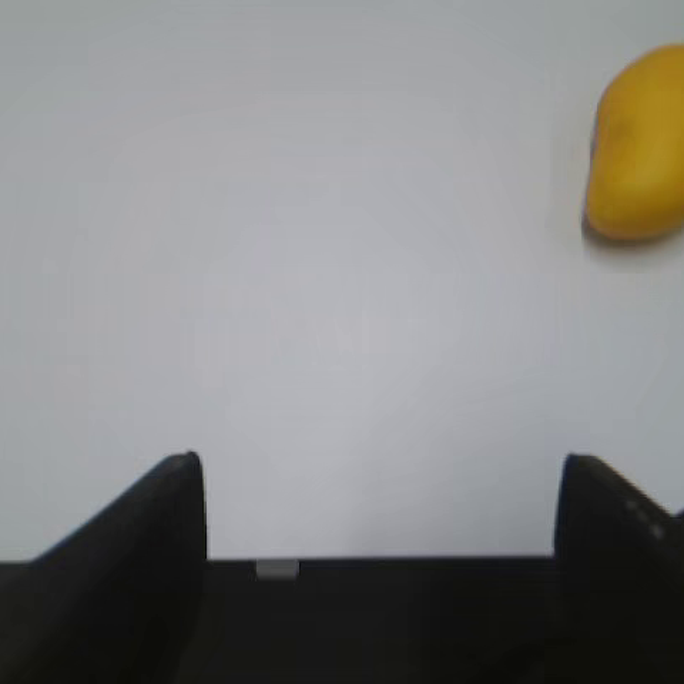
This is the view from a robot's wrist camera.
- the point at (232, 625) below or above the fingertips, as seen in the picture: below
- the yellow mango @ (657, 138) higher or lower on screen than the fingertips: higher
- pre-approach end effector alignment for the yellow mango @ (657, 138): right: 13.6 cm, then up: 3.2 cm
